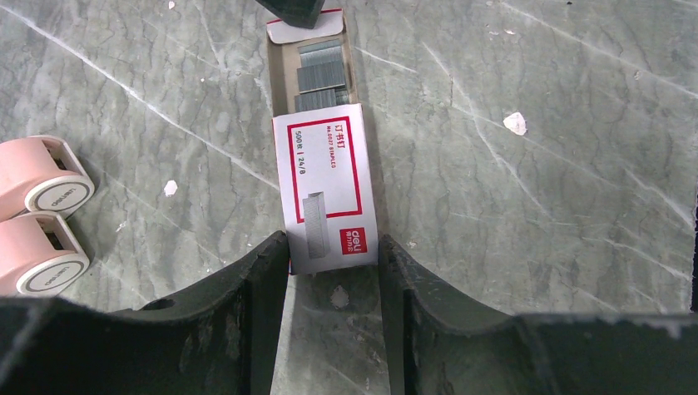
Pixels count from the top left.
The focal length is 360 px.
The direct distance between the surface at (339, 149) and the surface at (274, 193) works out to 0.04 m.
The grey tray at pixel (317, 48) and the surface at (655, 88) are 0.15 m apart.
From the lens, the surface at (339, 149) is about 0.15 m away.
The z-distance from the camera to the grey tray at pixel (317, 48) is 0.17 m.
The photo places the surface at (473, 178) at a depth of 0.15 m.
